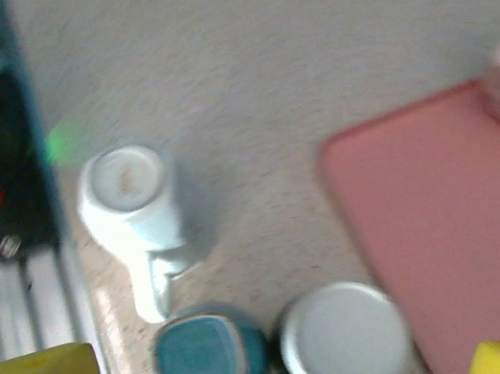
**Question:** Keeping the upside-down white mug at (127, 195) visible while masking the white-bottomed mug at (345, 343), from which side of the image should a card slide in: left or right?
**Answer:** right

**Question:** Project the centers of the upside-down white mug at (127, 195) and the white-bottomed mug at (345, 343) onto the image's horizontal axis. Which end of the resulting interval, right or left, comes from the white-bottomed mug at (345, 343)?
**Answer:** right

